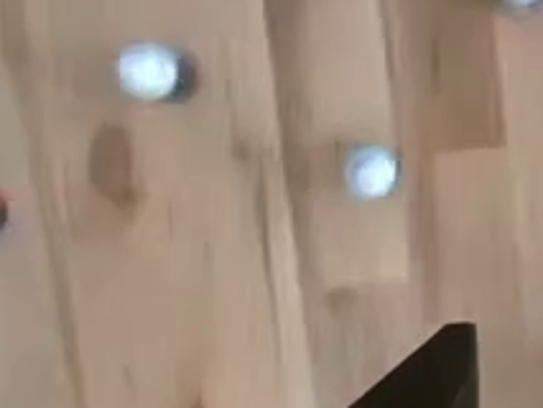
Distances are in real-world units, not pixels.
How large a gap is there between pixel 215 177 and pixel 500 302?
0.402ft

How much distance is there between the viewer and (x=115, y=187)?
34.7 centimetres

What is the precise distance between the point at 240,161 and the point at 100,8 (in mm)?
78

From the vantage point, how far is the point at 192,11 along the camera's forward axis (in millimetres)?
336

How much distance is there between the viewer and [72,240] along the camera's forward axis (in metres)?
0.352

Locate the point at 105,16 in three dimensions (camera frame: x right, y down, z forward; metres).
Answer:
(-0.060, -0.071, 0.343)

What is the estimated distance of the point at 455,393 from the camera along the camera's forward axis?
0.081m

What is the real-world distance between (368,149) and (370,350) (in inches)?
3.40

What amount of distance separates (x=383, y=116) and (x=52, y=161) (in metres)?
0.128

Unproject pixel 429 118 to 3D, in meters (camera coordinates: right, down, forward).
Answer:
(0.062, -0.034, 0.321)

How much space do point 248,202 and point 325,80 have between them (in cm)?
5.6

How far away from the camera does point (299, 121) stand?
0.331m

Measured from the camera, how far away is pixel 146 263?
0.347 meters

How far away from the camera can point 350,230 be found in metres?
0.330

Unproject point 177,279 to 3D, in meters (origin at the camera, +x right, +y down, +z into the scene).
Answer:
(-0.034, 0.030, 0.345)

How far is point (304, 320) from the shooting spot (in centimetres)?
33.6

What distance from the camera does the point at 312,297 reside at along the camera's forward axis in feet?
1.099
